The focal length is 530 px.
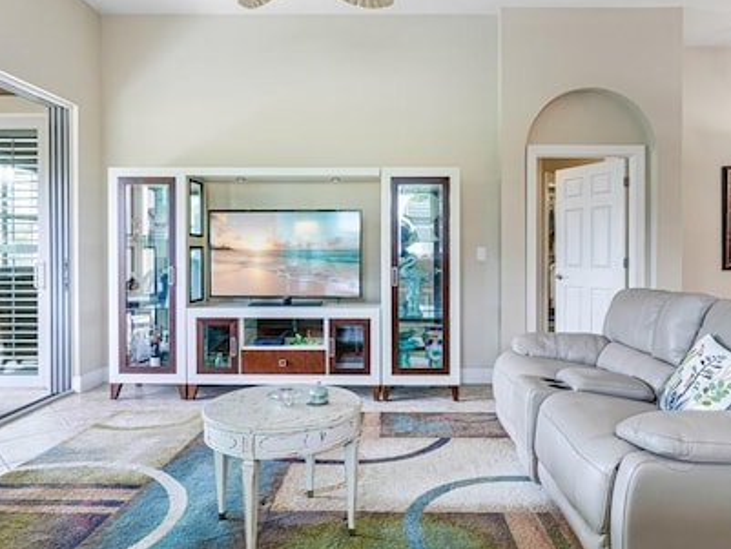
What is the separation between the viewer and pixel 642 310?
118 inches

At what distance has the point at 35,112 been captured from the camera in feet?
14.5

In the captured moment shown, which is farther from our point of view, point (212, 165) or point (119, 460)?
point (212, 165)

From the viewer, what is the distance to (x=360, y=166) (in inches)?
173

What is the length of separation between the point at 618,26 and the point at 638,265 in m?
1.95

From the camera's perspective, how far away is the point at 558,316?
5222 mm

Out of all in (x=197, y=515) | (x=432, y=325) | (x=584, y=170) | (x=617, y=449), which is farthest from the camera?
(x=584, y=170)

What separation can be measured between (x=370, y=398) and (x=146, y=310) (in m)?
1.89

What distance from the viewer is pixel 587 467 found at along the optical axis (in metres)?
1.81

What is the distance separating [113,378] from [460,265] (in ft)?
9.22

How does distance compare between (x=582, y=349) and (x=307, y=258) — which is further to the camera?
(x=307, y=258)

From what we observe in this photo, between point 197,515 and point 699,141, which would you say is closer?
point 197,515

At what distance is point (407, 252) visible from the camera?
4.14m

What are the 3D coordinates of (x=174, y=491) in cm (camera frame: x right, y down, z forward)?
(-90, 102, 253)

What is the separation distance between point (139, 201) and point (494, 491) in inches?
129

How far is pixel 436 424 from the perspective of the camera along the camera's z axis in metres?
3.52

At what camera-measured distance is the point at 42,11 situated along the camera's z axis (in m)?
3.78

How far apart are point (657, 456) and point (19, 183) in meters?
4.88

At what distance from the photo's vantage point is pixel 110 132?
4575 millimetres

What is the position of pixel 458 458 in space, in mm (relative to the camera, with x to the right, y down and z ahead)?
(507, 1002, 2931)

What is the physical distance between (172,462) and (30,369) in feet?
7.64

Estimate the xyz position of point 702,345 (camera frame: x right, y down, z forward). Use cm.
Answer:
(144, 30, 230)

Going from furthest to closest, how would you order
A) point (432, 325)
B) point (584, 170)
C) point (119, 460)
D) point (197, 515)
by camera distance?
point (584, 170) → point (432, 325) → point (119, 460) → point (197, 515)
